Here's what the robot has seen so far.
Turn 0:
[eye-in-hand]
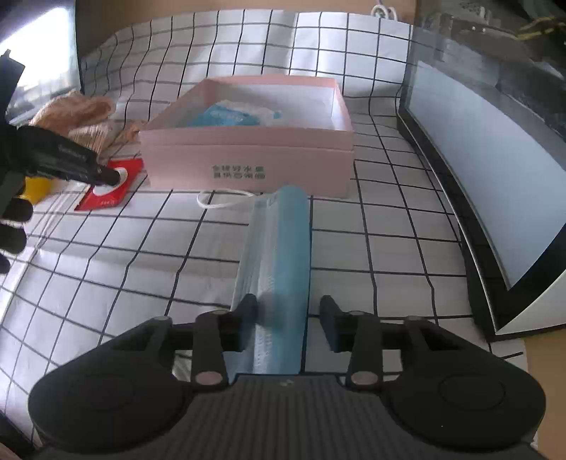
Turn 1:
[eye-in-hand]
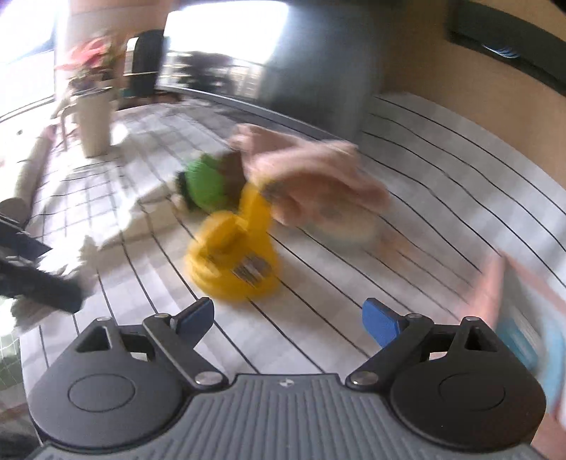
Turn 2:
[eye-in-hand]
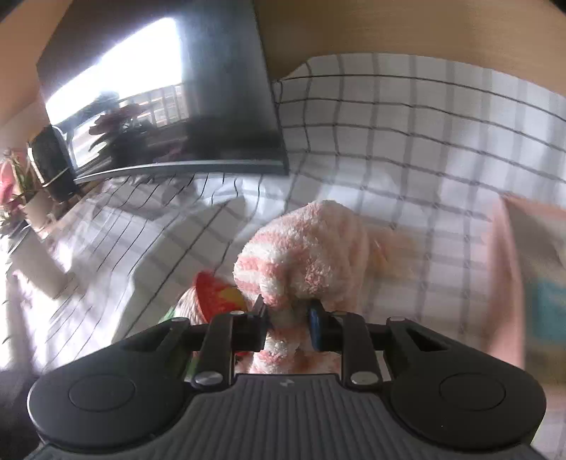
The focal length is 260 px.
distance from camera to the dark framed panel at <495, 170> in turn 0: 6 inches.
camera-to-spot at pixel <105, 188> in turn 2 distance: 19 inches.
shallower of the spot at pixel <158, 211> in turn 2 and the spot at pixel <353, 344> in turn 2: The spot at pixel <353, 344> in turn 2.
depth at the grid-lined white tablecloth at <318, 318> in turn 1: 9 inches.
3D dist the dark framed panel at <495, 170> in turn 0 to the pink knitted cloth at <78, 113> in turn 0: 20 inches.
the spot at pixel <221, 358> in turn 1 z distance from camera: 7 inches.
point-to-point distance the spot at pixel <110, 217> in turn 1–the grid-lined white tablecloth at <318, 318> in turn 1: 11 inches.
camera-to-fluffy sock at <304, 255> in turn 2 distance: 5 inches.
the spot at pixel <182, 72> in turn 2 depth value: 9 inches.
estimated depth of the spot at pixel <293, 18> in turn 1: 12 inches.
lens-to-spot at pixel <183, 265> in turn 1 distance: 10 inches.
